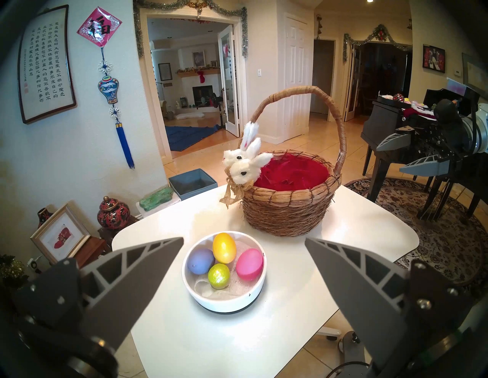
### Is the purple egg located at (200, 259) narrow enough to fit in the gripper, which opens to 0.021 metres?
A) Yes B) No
B)

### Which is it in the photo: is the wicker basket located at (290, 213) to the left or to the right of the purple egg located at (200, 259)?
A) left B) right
B)

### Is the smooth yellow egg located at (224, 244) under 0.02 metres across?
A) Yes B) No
B)

